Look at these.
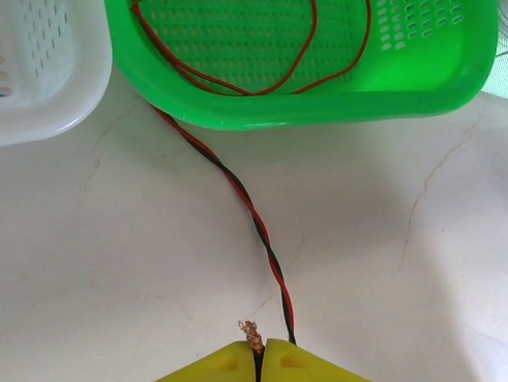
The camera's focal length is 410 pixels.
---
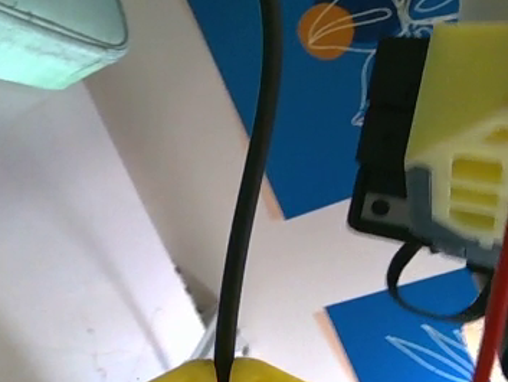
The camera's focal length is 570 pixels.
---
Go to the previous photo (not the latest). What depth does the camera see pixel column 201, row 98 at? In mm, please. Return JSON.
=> {"answer_mm": 198}
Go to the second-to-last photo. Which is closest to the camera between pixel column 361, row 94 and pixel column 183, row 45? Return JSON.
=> {"answer": "pixel column 361, row 94"}
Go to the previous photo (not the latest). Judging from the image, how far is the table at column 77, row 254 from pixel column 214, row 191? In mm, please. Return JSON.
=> {"answer_mm": 101}
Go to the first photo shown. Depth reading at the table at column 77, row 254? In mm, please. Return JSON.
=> {"answer_mm": 256}
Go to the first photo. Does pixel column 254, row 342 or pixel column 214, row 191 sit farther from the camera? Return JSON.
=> {"answer": "pixel column 214, row 191"}
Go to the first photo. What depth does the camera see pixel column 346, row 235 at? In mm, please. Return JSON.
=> {"answer_mm": 339}
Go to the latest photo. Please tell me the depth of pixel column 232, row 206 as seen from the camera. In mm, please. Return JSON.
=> {"answer_mm": 721}
